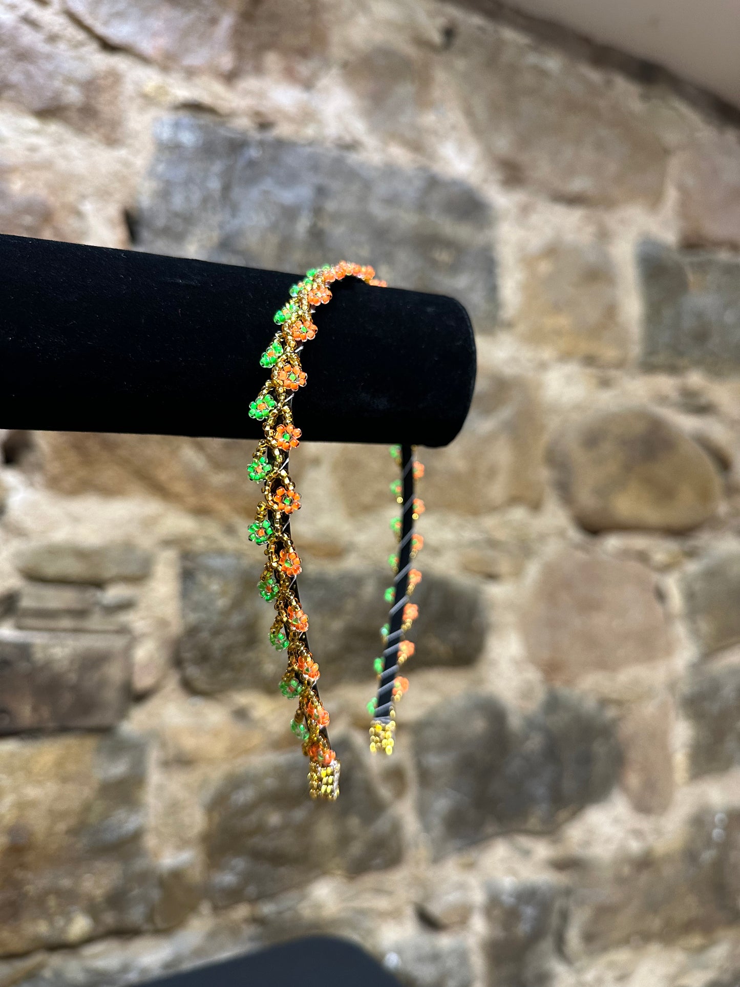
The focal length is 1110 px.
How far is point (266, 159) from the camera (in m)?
0.878
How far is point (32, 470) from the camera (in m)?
0.798
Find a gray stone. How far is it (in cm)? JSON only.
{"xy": [315, 211], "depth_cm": 89.9}
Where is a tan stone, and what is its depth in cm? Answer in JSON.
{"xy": [152, 468], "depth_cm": 83.6}
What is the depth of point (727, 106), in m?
1.153
